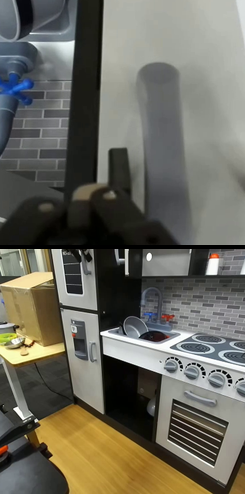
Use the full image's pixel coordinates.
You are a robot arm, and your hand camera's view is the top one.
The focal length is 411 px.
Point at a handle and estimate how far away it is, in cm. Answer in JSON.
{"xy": [163, 134], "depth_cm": 15.7}
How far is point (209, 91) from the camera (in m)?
0.197
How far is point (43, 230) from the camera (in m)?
0.107
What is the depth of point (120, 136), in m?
0.188
